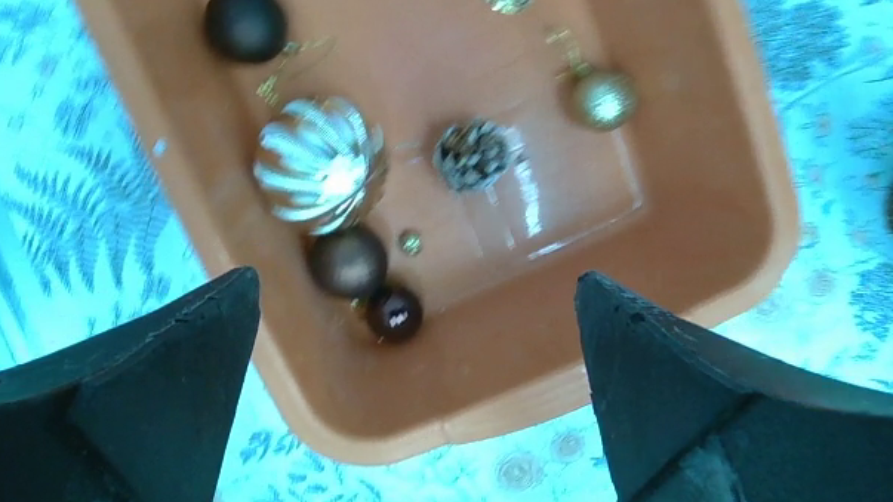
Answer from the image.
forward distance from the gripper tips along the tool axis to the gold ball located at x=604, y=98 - 19 cm
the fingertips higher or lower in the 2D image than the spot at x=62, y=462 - Higher
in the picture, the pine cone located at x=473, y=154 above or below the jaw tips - Above
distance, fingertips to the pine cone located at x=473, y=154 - 20 cm
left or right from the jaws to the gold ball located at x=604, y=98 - Right
